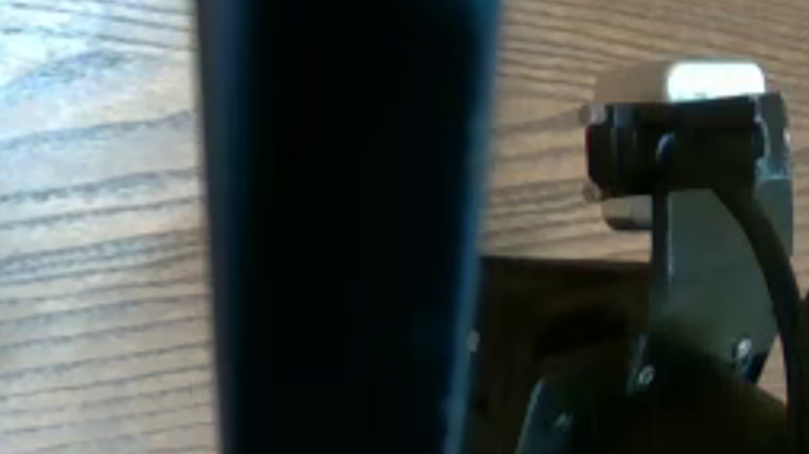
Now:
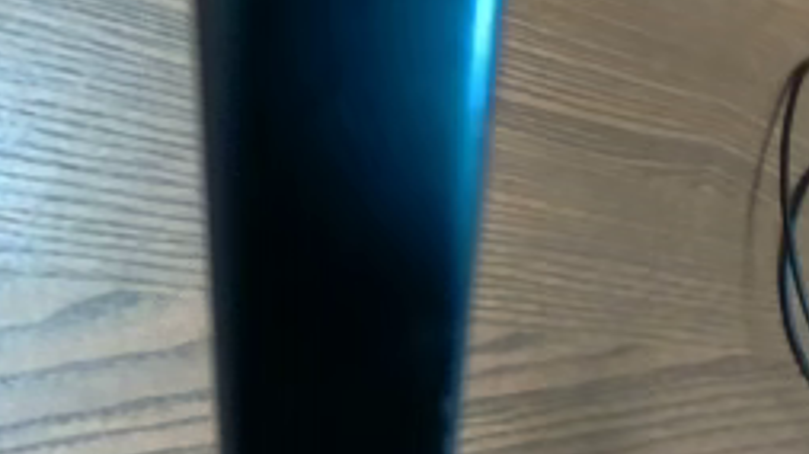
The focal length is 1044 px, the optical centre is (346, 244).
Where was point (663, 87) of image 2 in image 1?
out of view
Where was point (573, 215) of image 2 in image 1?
out of view
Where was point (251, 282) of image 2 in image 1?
on the gripper
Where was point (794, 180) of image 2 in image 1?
out of view
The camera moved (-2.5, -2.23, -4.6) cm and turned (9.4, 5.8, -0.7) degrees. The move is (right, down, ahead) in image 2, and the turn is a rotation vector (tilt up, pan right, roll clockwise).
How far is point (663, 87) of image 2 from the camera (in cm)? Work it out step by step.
Match in image 1: out of view, so can't triangulate
Depth ≈ 48.7 cm
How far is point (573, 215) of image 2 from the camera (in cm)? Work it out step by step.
Match in image 1: out of view, so can't triangulate
Depth ≈ 45.3 cm
